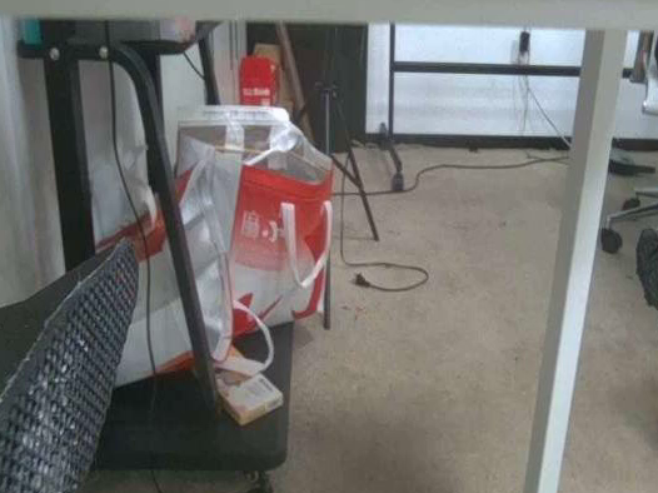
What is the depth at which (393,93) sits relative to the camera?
2936 mm

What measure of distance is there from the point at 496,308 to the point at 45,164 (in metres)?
1.162

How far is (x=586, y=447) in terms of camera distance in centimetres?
123.1

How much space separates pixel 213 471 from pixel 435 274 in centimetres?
95.5

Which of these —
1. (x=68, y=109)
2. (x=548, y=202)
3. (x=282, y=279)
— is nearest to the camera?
(x=68, y=109)

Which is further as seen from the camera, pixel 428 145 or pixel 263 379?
pixel 428 145

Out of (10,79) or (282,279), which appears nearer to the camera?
(10,79)

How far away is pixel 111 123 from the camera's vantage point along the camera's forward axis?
1151 millimetres

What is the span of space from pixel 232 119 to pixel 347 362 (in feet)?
1.633

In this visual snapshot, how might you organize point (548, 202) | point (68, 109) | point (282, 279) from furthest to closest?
point (548, 202) > point (282, 279) > point (68, 109)

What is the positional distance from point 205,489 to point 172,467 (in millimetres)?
76

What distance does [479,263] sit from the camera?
1.906 m

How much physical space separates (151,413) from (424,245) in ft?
3.624

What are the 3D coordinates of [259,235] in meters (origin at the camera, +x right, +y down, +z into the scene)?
(-0.143, -0.015, 1.240)

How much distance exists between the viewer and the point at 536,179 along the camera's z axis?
260.6cm

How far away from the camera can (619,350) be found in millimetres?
1528

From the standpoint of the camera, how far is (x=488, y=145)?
2983 millimetres

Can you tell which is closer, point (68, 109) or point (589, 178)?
point (589, 178)

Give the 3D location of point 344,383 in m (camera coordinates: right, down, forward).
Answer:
(0.033, 0.232, 1.372)

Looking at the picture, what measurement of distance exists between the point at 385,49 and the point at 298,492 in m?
1.994

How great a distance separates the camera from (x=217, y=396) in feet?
3.660

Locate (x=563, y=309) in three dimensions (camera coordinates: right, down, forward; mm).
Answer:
(307, 63, 799)

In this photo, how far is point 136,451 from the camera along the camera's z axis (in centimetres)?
105.0
